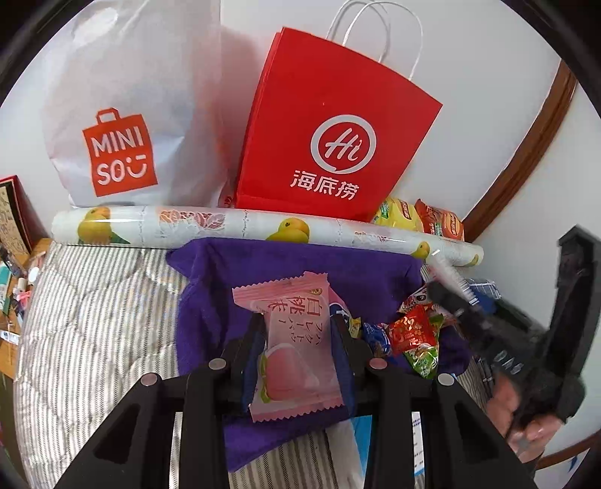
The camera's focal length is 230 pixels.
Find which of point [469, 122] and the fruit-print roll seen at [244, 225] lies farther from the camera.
For point [469, 122] versus the fruit-print roll seen at [244, 225], the deeper object is point [469, 122].
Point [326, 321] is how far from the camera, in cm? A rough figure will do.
From the viewpoint of this photo, point [326, 321] is 12cm away.
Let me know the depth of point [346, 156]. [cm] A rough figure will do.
Point [346, 156] appears at a camera distance of 27cm.
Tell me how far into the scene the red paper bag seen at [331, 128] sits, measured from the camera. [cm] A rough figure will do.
The red paper bag seen at [331, 128] appears at a camera distance of 23cm.
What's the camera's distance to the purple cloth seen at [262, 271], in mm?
The distance from the camera to the purple cloth seen at [262, 271] is 278mm.
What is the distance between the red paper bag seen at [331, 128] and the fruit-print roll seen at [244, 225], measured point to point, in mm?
Measured point to point, the red paper bag seen at [331, 128] and the fruit-print roll seen at [244, 225] are 153mm apart.
